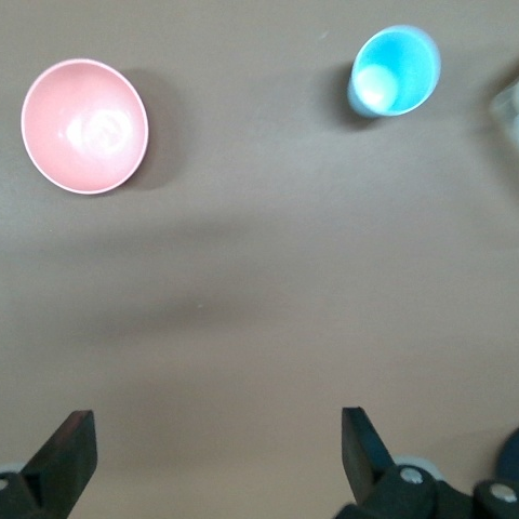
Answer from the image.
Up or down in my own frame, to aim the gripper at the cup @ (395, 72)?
Up.
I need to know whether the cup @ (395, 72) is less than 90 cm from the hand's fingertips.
Yes.
